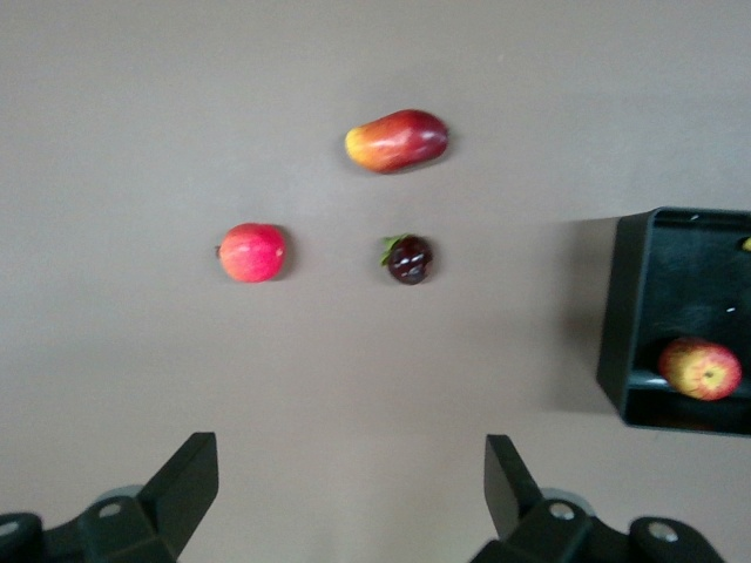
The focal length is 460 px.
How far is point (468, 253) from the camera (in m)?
0.586
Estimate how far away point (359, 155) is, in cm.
53.8
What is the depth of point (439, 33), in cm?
55.0
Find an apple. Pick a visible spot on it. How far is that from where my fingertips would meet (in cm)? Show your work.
Where the fingertips would meet: at (350, 458), depth ≈ 16.4 cm
Apple: at (701, 370), depth ≈ 51.4 cm
Ahead = object depth − fingertip depth = 51.4 − 16.4 = 35.0 cm
Right of the fingertips ≈ 37.7 cm
Down from the fingertips ≈ 3.3 cm
Distance = √(ahead² + right² + down²) = √(35.0² + 37.7² + 3.3²) = 51.5 cm
